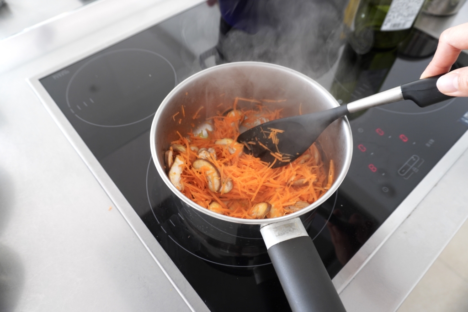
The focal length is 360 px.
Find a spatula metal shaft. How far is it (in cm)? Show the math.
Position in the image: (376, 100)
Edges: (348, 108), (401, 92)
Size in the image = sqrt((401 - 348)**2 + (108 - 92)**2) = 55 px
True size ~ 4.2 cm
Distance from the camera = focal length * true size / size in the image = 360 * 4.2 / 55 = 27.5 cm
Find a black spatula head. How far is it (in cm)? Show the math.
Position in the image: (288, 136)
Edges: (245, 152), (347, 113)
Size in the image = sqrt((347 - 245)**2 + (152 - 113)**2) = 109 px
True size ~ 10.3 cm
Distance from the camera = focal length * true size / size in the image = 360 * 10.3 / 109 = 34.0 cm
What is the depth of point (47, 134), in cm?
35.5
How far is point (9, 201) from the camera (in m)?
0.319
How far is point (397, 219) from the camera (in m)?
0.325
